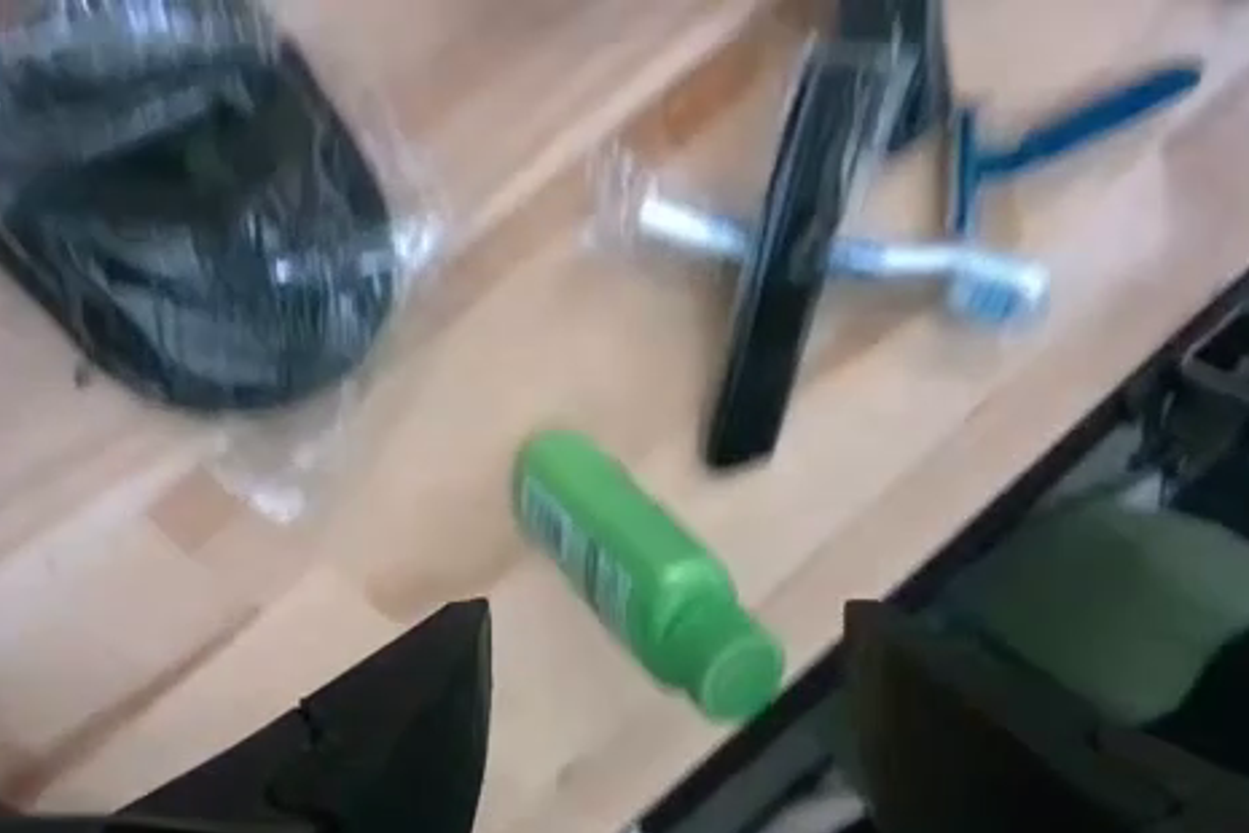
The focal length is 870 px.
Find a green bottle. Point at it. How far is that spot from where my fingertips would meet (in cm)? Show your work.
Where the fingertips would meet: at (664, 644), depth ≈ 11.0 cm
Green bottle: at (645, 576), depth ≈ 20.2 cm
Forward = object depth − fingertip depth = 20.2 − 11.0 = 9.2 cm
Right of the fingertips ≈ 0.4 cm
Down from the fingertips ≈ 0.1 cm
Distance = √(forward² + right² + down²) = √(9.2² + 0.4² + 0.1²) = 9.2 cm
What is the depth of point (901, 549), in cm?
35.9
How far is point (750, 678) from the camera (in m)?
0.19
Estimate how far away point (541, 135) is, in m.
0.22
